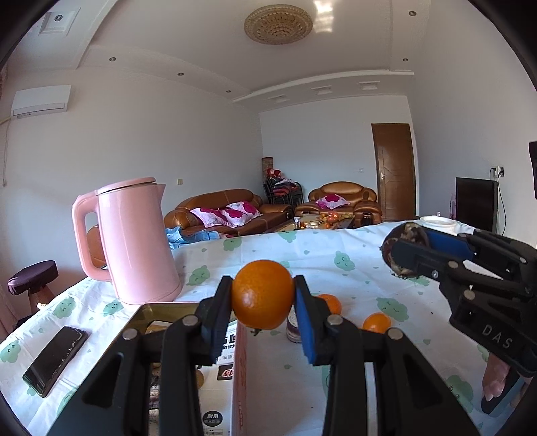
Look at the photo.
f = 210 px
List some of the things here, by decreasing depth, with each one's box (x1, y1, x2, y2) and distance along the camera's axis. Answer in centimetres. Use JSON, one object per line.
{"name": "pink floral pillow", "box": [315, 194, 350, 210], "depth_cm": 341.6}
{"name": "brown leather sofa", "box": [164, 189, 292, 236], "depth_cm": 336.7}
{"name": "brown leather sofa", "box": [295, 181, 382, 228], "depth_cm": 319.8}
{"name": "pink floral pillow", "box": [226, 201, 262, 219], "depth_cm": 319.4}
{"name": "pink floral pillow", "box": [220, 208, 252, 228], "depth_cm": 276.0}
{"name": "pink floral pillow", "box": [190, 208, 228, 228], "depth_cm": 247.0}
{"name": "pink electric kettle", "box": [72, 177, 181, 304], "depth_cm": 30.7}

